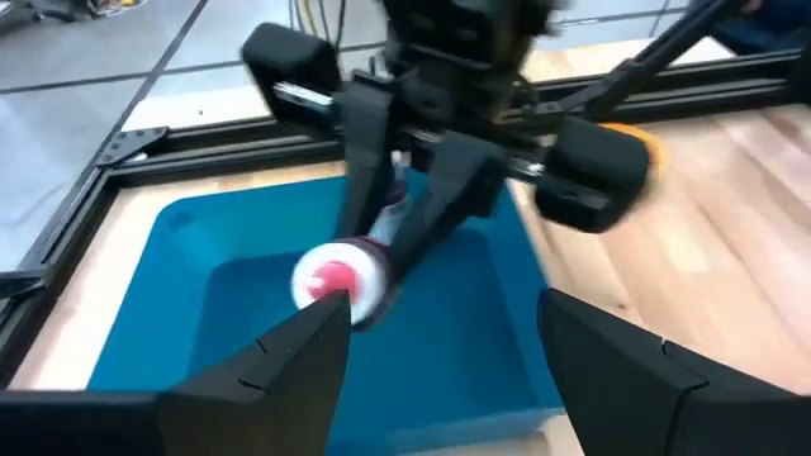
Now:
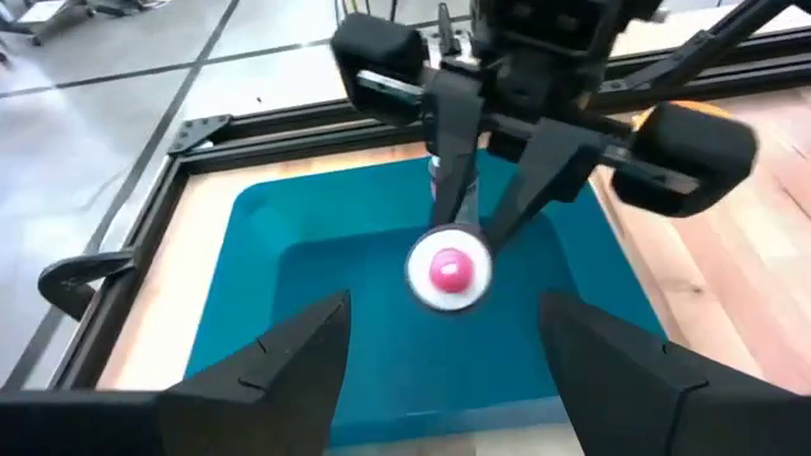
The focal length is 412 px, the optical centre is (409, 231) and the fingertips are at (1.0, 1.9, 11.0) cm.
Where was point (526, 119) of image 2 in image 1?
[437, 133]
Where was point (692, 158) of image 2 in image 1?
[594, 173]
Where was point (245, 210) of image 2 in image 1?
[168, 226]
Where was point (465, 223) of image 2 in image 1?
[373, 238]
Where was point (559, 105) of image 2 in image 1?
[467, 119]
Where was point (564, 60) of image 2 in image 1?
[468, 72]
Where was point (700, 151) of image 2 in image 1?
[600, 165]
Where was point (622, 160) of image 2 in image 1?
[534, 175]
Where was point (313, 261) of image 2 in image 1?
[243, 280]
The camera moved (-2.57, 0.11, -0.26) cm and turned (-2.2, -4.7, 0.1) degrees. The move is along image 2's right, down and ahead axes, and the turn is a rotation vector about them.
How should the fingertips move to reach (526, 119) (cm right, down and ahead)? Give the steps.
Same point in image 1: (437, 133)
Lens distortion: small
With the camera's turn undone = (437, 133) rotated by (2.2, 4.7, -0.1) degrees = (471, 115)
Parallax in x = 471 - 526 = -55 px
Pixels from centre = 471 - 409 = 62 px
Depth = (focal length * move right - pixels from centre * move ahead) / parallax = (412 * (-2.57) - 62 * (-0.26)) / (-55) = (-1058.84 - (-16.12)) / (-55) = -1042.72 / (-55) = 19.0 cm
Right of the camera = (x - centre x) * depth / focal length = (526 - 409) * 19.0 / 412 = 5.4 cm
Down from the camera = (y - centre y) * depth / focal length = (119 - 231) * 19.0 / 412 = -5.2 cm
Offset = (right, down, depth) - fingertips = (5.4, -5.2, 19.0) - (1.0, 1.9, 11.0) = (4.4, -7.1, 8.0) cm
If I closed now, would that point be between the fingertips? no
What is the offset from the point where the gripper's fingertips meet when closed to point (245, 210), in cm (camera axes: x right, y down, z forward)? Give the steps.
Same point in image 1: (168, 226)
Lens distortion: small
With the camera's turn undone = (168, 226) rotated by (2.2, 4.7, -0.1) degrees = (211, 211)
Parallax in x = 211 - 245 = -34 px
Pixels from centre = 211 - 409 = -198 px
Depth = (focal length * move right - pixels from centre * move ahead) / parallax = (412 * (-2.57) - (-198) * (-0.26)) / (-34) = (-1058.84 - 51.48) / (-34) = -1110.32 / (-34) = 32.7 cm
Right of the camera = (x - centre x) * depth / focal length = (245 - 409) * 32.7 / 412 = -13.0 cm
Down from the camera = (y - centre y) * depth / focal length = (210 - 231) * 32.7 / 412 = -1.7 cm
Offset = (right, down, depth) - fingertips = (-13.0, -1.7, 32.7) - (1.0, 1.9, 11.0) = (-14.0, -3.6, 21.7) cm
If I closed now, would that point be between the fingertips? no
